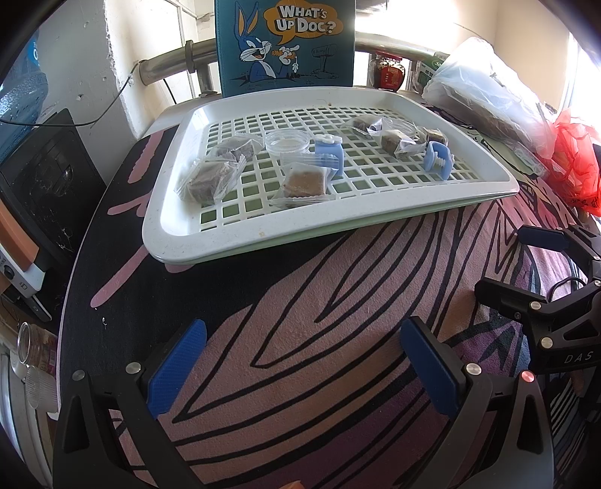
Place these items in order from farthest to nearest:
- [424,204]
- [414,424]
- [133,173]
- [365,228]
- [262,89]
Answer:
[262,89], [133,173], [365,228], [424,204], [414,424]

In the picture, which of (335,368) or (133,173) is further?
(133,173)

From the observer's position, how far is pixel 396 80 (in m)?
0.399

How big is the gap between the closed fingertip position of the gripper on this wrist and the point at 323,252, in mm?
38

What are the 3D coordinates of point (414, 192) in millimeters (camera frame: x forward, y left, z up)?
(116, -63, 33)

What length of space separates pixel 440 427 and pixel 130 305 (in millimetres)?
192

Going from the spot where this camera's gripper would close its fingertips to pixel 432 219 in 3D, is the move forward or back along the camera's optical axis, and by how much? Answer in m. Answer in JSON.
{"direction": "forward", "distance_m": 0.028}

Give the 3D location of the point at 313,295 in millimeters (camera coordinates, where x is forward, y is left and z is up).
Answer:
(124, -6, -23)

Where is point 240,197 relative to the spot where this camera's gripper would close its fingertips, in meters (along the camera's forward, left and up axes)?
(0.021, 0.042, 0.072)

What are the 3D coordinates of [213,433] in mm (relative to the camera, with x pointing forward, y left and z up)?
(78, 42, -86)

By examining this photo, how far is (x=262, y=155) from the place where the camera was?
0.189m

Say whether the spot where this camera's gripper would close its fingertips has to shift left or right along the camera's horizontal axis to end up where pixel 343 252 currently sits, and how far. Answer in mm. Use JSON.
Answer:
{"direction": "right", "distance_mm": 25}

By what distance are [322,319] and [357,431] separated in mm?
61

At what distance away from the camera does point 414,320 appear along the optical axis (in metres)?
0.098

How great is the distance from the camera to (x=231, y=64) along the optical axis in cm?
28.9

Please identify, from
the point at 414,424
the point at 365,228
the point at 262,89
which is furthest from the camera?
the point at 262,89

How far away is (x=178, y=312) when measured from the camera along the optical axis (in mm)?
115

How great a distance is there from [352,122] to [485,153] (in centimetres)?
15.2

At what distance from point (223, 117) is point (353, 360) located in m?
0.295

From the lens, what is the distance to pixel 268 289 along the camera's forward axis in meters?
0.126

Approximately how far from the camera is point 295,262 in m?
0.136

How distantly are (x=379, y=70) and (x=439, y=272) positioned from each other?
509 millimetres

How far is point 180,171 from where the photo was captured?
0.489 feet

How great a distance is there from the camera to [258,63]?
305mm

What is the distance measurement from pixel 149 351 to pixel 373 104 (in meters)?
0.382

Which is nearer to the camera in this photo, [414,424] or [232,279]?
[414,424]

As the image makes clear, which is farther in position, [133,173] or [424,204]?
[133,173]
